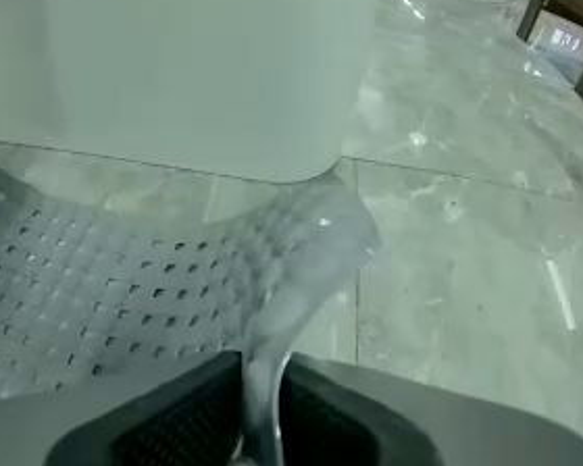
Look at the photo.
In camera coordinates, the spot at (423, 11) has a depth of 36.3 inches.
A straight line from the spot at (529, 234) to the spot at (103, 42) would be 22.0 inches long.
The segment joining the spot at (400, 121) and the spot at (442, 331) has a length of 13.2 inches.
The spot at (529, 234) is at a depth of 14.7 inches.
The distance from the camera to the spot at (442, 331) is 11.4 inches.
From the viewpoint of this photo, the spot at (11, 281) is 10.1 inches away.
